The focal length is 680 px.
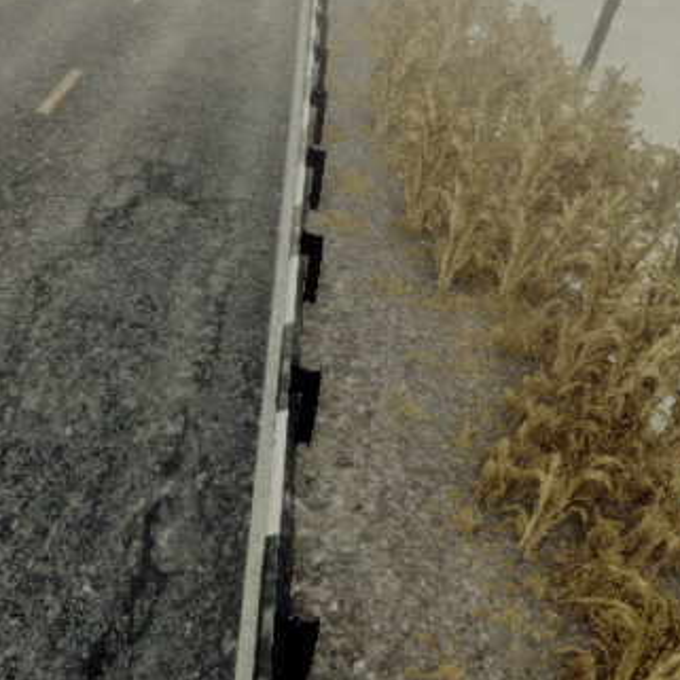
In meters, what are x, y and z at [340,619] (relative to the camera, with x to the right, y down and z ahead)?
(0.00, 1.94, 4.99)

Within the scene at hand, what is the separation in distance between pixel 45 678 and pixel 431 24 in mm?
11338

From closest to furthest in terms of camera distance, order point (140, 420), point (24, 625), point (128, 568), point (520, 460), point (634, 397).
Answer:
point (24, 625), point (128, 568), point (634, 397), point (140, 420), point (520, 460)

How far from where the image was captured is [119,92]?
34.0 ft

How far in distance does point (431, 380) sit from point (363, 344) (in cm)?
81

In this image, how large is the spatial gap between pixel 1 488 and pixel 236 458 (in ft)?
5.70

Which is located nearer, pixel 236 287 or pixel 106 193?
pixel 236 287

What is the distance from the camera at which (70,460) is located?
5340mm

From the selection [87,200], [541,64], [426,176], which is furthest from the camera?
[541,64]

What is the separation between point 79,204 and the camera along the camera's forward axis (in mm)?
7886

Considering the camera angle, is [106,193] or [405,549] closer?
[405,549]

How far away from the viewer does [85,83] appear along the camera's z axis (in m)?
10.4

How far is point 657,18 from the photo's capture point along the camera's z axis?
24.6m

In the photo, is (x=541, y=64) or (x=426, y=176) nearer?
(x=426, y=176)

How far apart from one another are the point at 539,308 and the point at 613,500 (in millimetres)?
2723

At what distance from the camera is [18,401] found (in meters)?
5.65

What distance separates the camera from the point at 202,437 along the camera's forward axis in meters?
5.75

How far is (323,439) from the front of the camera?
6.15 metres

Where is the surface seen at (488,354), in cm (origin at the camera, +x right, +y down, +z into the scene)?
(158, 12, 728)

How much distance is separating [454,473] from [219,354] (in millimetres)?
2424

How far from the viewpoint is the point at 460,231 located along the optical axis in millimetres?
7648

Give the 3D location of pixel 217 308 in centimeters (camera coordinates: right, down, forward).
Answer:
(-127, -36, 699)

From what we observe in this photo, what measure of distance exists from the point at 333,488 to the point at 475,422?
165 cm
